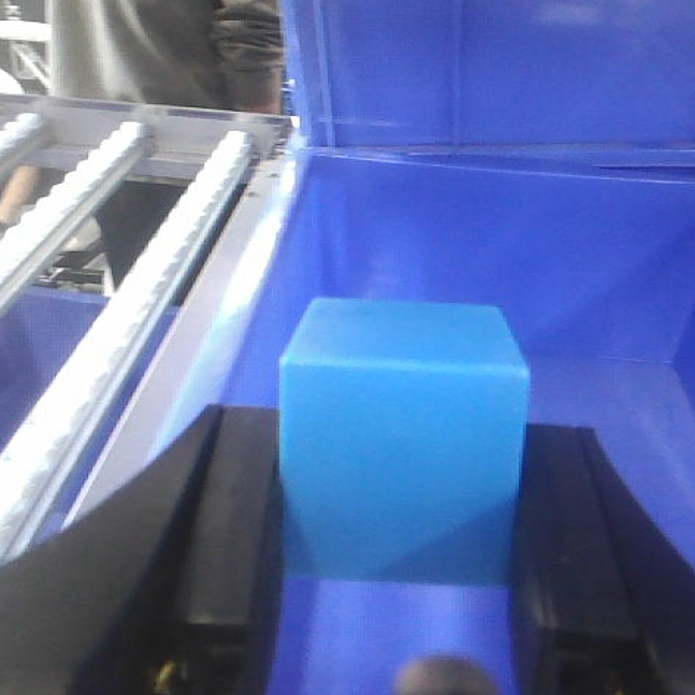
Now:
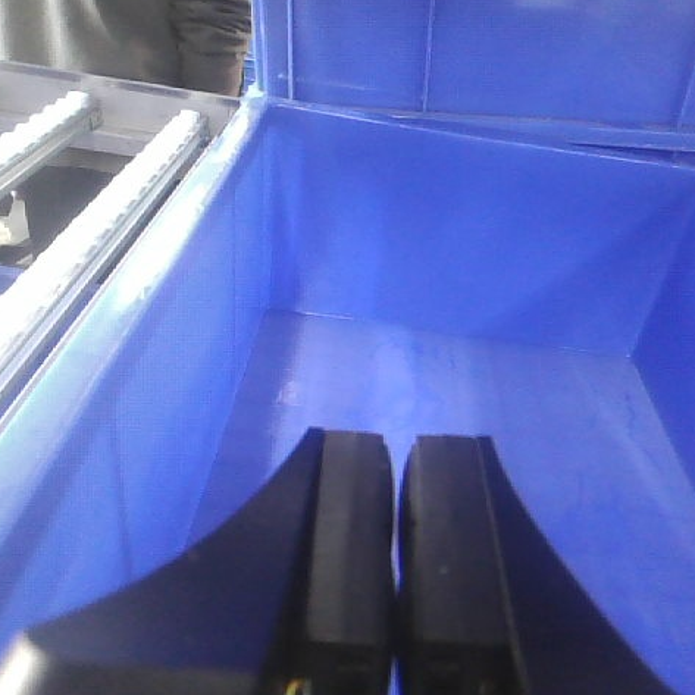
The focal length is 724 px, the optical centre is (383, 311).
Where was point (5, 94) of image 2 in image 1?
[65, 129]
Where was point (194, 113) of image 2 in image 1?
[241, 134]
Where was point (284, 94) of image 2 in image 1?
[325, 141]
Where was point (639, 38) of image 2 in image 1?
[662, 62]
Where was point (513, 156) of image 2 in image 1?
[544, 183]
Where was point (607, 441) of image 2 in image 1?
[648, 450]
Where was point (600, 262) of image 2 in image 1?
[635, 275]
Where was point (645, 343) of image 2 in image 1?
[685, 348]
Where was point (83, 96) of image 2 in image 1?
[136, 125]
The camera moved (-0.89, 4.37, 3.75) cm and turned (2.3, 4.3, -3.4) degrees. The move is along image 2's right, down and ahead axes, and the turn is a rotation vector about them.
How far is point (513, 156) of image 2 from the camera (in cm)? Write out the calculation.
In image 1: (544, 183)
Lens distortion: small
Corrected for the turn = (544, 183) rotated by (-2.3, -4.3, 3.4) degrees = (493, 222)
Disparity in y = 222 - 156 = 66 px
Pixels from centre = 222 - 311 = -89 px
Depth = (focal length * move down - pixels from centre * move ahead) / disparity = (724 * 4.37 - (-89) * 3.75) / 66 = (3163.88 - (-333.75)) / 66 = 3497.63 / 66 = 53.0 cm
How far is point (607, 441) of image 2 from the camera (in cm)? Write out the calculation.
In image 1: (648, 450)
Lens distortion: small
Corrected for the turn = (648, 450) rotated by (-2.3, -4.3, 3.4) degrees = (581, 490)
Disparity in y = 490 - 441 = 49 px
Pixels from centre = 490 - 311 = 179 px
Depth = (focal length * move down - pixels from centre * move ahead) / disparity = (724 * 4.37 - 179 * 3.75) / 49 = (3163.88 - 671.25) / 49 = 2492.63 / 49 = 50.9 cm
